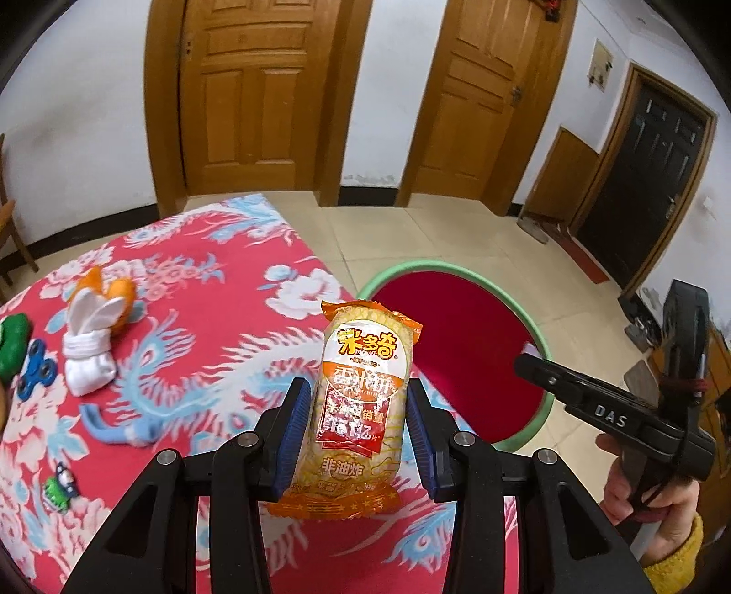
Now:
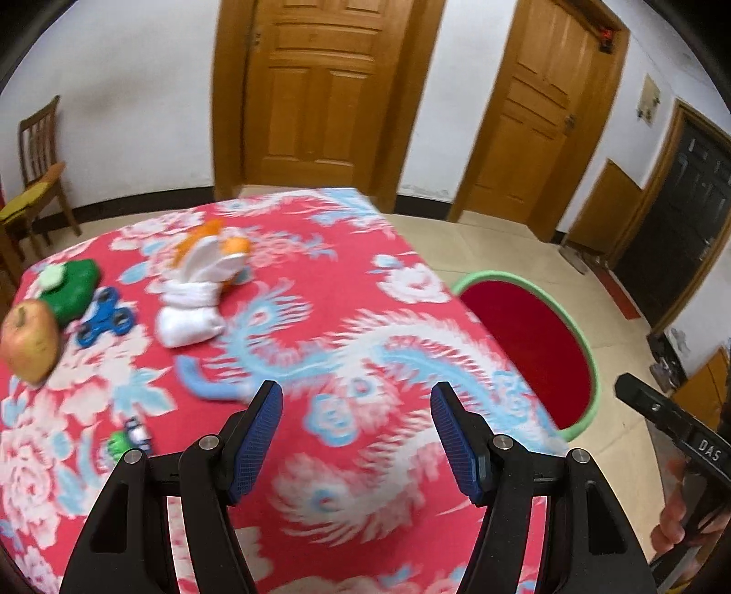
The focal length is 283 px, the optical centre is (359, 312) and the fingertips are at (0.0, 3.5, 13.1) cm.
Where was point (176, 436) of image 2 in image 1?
[92, 478]
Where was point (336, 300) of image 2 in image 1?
[219, 327]
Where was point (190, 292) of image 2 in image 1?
[80, 344]
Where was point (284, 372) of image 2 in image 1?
[168, 411]
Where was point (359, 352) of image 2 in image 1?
[237, 383]
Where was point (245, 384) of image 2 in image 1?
[133, 426]
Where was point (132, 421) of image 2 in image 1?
[60, 466]
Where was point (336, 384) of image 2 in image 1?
[214, 420]
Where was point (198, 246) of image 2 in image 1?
[75, 301]
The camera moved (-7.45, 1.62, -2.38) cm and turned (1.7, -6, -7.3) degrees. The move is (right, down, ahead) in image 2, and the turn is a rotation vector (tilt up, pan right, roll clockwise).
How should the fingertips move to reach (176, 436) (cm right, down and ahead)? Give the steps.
Same point in image 1: (92, 478)
Lens distortion: too large to triangulate
Depth by eye ≈ 14.6 cm
Right of the camera ≈ -12.2 cm
Down from the camera ≈ 8.3 cm
From the fingertips = (right, down, depth) - fingertips = (-12.2, 8.3, 14.6) - (0.0, 3.5, 13.1) = (-12.2, 4.8, 1.5) cm
Between the fingers? no
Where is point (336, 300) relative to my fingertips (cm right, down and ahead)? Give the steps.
Same point in image 1: (219, 327)
Lens distortion: too large to triangulate
Depth by eye ≈ 24.9 cm
Right of the camera = (x - centre x) · depth / focal length = (336 - 359) · 24.9 / 283 = -2.0 cm
Down from the camera = (y - centre y) · depth / focal length = (300 - 312) · 24.9 / 283 = -1.1 cm
From the fingertips = (right, down, depth) - fingertips = (-2.0, -1.1, 24.9) - (0.0, 3.5, 13.1) = (-2.0, -4.6, 11.8) cm
Between the fingers? no
